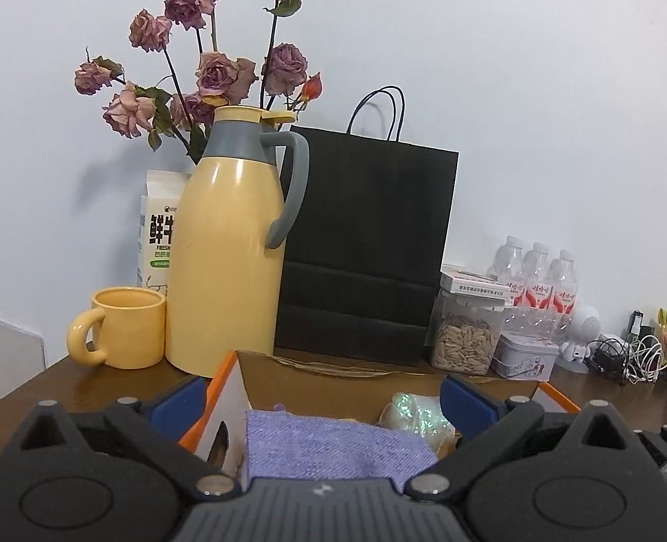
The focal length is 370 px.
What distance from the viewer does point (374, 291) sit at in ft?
1.75

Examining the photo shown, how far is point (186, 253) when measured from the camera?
1.253ft

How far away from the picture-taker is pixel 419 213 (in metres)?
0.52

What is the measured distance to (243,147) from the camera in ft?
1.27

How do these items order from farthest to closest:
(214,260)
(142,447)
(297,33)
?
1. (297,33)
2. (214,260)
3. (142,447)

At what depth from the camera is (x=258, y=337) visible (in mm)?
419

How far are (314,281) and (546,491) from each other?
1.604ft

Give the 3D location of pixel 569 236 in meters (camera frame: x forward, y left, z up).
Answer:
(0.630, -0.476, 0.075)

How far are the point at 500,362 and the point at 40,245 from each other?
3.168 feet

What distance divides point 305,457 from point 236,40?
69.0cm

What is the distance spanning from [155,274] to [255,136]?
232mm

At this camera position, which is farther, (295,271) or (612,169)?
(612,169)

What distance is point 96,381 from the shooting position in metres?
0.33

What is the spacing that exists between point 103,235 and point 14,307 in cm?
36.9

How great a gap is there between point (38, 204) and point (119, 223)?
255 millimetres

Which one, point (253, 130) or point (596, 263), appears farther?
point (596, 263)

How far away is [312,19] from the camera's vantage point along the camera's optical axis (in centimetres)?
57.3

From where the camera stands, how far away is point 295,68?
0.42 m

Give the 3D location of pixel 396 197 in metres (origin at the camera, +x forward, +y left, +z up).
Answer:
(0.517, -0.091, 0.106)

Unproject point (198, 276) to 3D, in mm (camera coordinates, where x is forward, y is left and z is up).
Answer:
(381, 147, -5)

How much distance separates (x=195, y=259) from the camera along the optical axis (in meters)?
0.38

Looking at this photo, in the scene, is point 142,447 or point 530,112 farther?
point 530,112

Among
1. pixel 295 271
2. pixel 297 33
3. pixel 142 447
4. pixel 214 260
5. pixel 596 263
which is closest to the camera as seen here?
pixel 142 447
